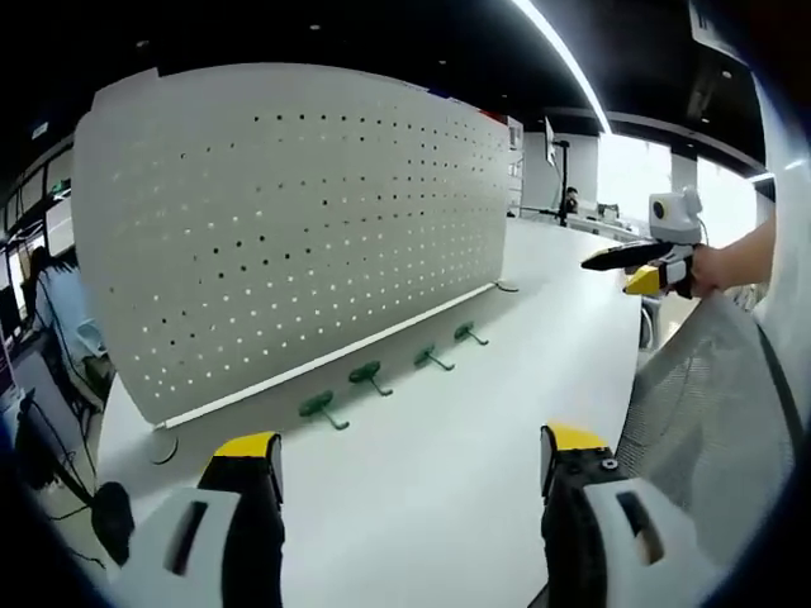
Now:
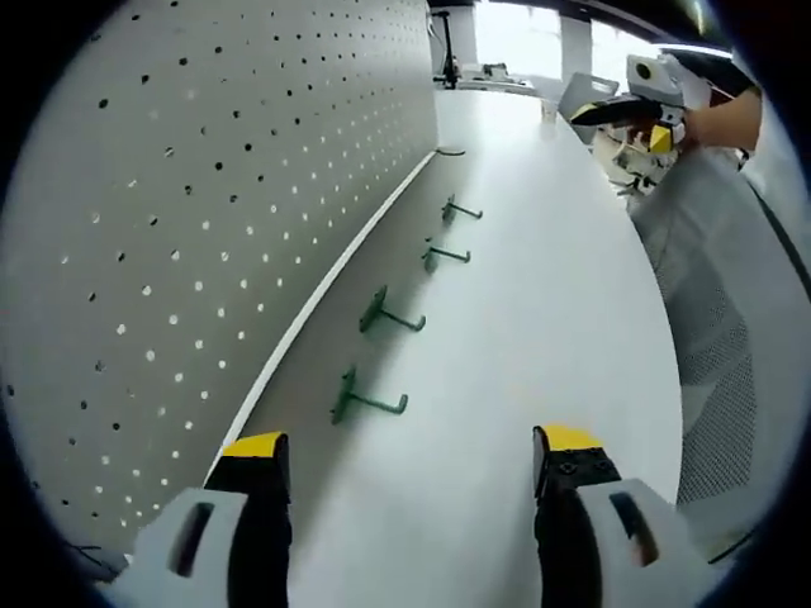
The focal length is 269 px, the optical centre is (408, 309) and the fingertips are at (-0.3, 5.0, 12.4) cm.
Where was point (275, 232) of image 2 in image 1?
[310, 306]
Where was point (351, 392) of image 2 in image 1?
[321, 407]
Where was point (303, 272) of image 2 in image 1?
[322, 339]
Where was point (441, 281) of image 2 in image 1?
[421, 376]
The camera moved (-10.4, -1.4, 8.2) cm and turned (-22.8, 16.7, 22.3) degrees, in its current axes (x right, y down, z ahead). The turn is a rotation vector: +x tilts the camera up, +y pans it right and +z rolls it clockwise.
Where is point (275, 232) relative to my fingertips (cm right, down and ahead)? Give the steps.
In image 1: (310, 306)
Lens distortion: too large to triangulate
Estimated depth ≈ 17.6 cm
Right of the camera ≈ -9.9 cm
Down from the camera ≈ -5.7 cm
From the fingertips = (right, down, depth) − fingertips = (-9.9, -5.7, 17.6) − (-0.3, 5.0, 12.4) = (-9.6, -10.7, 5.2) cm
Is that point where the fingertips would close? no
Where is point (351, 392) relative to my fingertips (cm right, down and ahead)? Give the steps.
In image 1: (321, 407)
Lens distortion: small
Without the rotation = (321, 407) rotated by (22.8, -16.7, -22.3) degrees = (264, 344)
Shift in x = 264 − 351 = -87 px
Pixels from centre = 264 − 408 = -144 px
Depth = (focal length × move right − pixels from centre × move ahead) / shift = (269 × (-10.4) − (-144) × 8.2) / (-87) = (-2797.6 − (-1180.8)) / (-87) = -1616.8 / (-87) = 18.6 cm
Right of the camera ≈ -4.2 cm
Down from the camera ≈ 6.0 cm
From the fingertips = (right, down, depth) − fingertips = (-4.2, 6.0, 18.6) − (-0.3, 5.0, 12.4) = (-3.9, 1.0, 6.2) cm
Is that point where the fingertips would close? no
